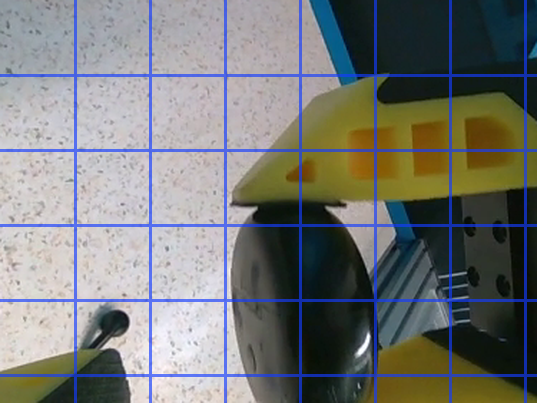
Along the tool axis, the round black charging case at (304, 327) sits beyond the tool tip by 1.1 centimeters.
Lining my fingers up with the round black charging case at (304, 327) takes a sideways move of 0.9 centimeters to the left.
